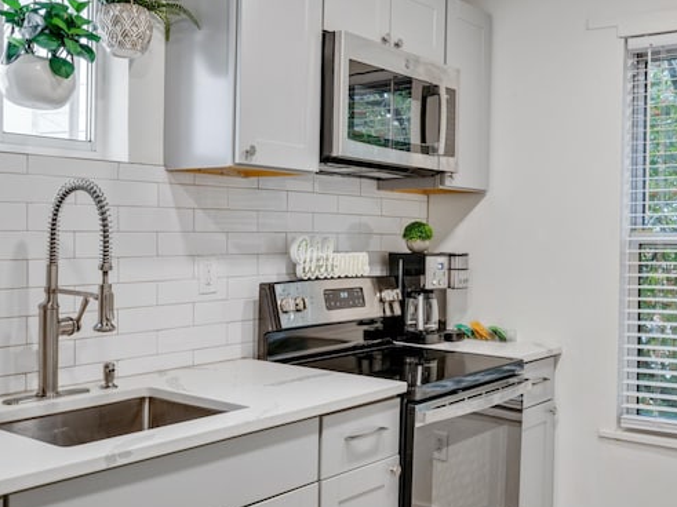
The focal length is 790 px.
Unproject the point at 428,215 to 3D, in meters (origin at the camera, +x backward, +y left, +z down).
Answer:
(-3.65, -0.41, -0.17)

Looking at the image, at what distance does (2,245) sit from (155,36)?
82cm

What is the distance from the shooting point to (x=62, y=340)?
7.04 feet

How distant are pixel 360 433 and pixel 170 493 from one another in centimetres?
66

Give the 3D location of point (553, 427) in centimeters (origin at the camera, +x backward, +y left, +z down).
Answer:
(-323, -87, 71)

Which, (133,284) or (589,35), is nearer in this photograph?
(133,284)

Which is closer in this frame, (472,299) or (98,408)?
(98,408)

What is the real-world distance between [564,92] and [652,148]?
1.38 ft

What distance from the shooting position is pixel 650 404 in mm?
3095

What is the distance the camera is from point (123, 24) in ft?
6.95

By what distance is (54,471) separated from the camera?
1401 millimetres

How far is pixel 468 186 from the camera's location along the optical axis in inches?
131

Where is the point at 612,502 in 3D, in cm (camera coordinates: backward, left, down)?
(-315, -108, 98)

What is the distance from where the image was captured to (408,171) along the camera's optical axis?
306 cm

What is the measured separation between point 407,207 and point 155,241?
4.69 feet

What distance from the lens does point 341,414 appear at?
2.10 metres

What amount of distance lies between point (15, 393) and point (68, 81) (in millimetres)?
815

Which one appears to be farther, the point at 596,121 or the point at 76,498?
the point at 596,121

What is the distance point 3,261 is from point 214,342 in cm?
79

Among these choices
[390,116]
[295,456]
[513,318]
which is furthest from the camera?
[513,318]

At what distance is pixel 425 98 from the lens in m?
2.96

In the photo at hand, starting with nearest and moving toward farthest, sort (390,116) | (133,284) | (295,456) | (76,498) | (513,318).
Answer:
1. (76,498)
2. (295,456)
3. (133,284)
4. (390,116)
5. (513,318)

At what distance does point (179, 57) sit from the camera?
241 cm
